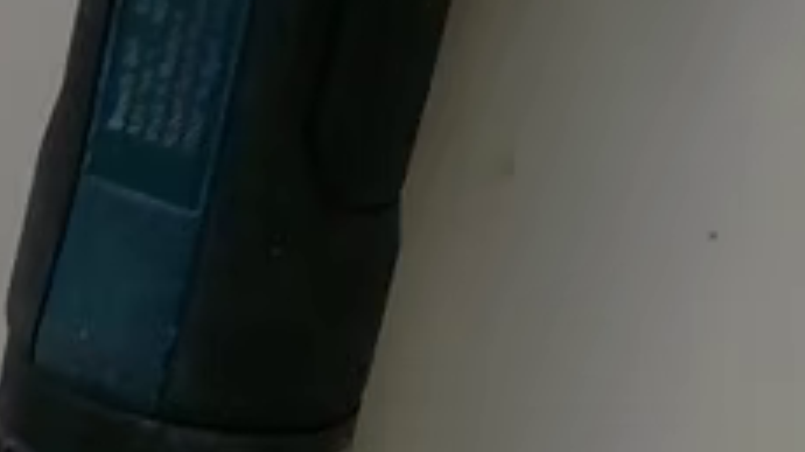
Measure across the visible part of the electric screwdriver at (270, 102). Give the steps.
True span ≈ 3.2 cm
Opposite edges: (69, 64), (416, 131)
Apparent span = √((416 - 69)² + (131 - 64)²) = 353 px
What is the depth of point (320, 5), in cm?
11.8
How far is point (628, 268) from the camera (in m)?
0.15
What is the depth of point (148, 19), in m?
0.12
